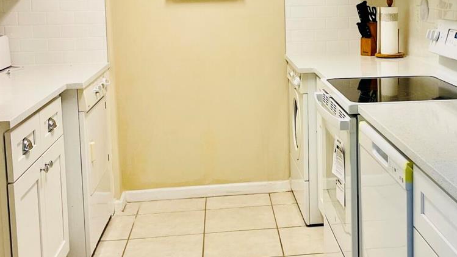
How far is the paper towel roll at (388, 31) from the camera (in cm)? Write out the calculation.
Edges: (388, 6), (389, 56)
True size ≈ 30.8 cm
Size in the image = √((389 - 388)² + (56 - 6)²) = 50 px
Focal length ≈ 700 px
Depth = focal length × true size / size in the image = 700 × 30.8 / 50 = 431.2 cm
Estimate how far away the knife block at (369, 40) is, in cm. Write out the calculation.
Edges: (369, 22), (369, 57)
True size ≈ 21.8 cm
Size in the image = 57 - 22 = 35 px
Depth = focal length × true size / size in the image = 700 × 21.8 / 35 = 436.0 cm
